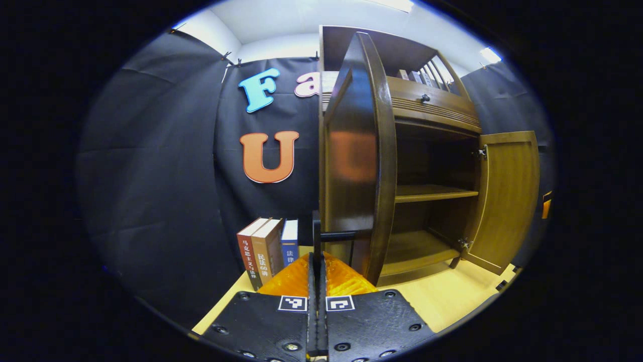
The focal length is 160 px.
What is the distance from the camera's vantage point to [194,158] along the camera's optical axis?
0.582 meters

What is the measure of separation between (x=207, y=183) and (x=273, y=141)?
1.392 feet

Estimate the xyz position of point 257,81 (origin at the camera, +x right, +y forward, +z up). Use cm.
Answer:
(-38.1, 74.6, 70.7)

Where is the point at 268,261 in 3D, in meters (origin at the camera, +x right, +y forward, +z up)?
(-0.130, 0.349, -0.226)

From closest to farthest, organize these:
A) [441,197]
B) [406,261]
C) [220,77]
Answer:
[441,197], [406,261], [220,77]

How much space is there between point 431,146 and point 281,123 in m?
0.794

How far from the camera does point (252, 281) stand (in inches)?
14.17

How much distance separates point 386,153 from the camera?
0.121 m

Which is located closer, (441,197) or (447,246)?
(441,197)

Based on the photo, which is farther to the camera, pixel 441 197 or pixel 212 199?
pixel 212 199

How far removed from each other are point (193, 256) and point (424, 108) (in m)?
1.081

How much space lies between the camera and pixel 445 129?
33.3 cm

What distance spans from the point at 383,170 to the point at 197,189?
788 mm

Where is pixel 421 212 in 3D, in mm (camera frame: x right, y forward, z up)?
(515, 687, -168)

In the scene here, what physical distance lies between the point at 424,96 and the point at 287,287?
49.5 cm

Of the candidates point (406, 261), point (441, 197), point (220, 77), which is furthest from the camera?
point (220, 77)

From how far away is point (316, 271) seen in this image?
11.1cm

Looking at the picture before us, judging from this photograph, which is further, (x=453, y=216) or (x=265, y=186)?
(x=265, y=186)

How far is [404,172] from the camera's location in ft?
2.284

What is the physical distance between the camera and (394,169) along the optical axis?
12.2 cm

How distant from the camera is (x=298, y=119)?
0.790 m

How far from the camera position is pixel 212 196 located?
0.684m

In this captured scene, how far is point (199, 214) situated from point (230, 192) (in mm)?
247
